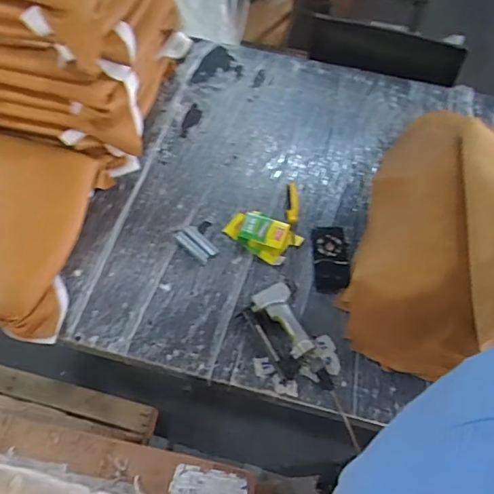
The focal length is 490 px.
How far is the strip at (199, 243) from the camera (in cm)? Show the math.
Opposite edges: (176, 231), (207, 262)
Actual size across the view ≈ 10.6 cm
Size in the image = √((207 − 176)² + (262 − 231)²) = 44 px
Depth = focal length × actual size / size in the image = 490 × 10.6 / 44 = 118.0 cm
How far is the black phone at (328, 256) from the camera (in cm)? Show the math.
Opposite edges: (328, 226), (333, 293)
Actual size across the view ≈ 16.2 cm
Size in the image = √((333 − 328)² + (293 − 226)²) = 67 px
Depth = focal length × actual size / size in the image = 490 × 16.2 / 67 = 118.5 cm
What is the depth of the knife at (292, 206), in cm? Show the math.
Opposite edges: (293, 183), (292, 224)
Actual size across the view ≈ 10.5 cm
Size in the image = √((293 − 292)² + (224 − 183)²) = 41 px
Depth = focal length × actual size / size in the image = 490 × 10.5 / 41 = 125.5 cm
